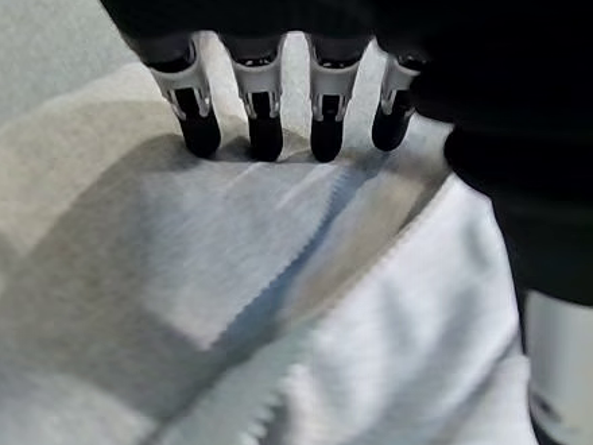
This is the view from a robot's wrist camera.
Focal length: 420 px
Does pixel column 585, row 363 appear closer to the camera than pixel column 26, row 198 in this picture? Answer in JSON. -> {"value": true}
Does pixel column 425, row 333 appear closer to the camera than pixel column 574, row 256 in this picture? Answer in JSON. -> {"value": false}
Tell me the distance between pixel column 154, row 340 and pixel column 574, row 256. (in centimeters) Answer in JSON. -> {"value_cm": 12.1}
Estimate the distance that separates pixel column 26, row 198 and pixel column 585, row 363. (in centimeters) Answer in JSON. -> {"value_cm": 17.4}
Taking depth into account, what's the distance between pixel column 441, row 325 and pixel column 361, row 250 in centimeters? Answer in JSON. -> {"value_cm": 3.8}
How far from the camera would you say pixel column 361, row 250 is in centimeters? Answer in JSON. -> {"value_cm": 15.2}
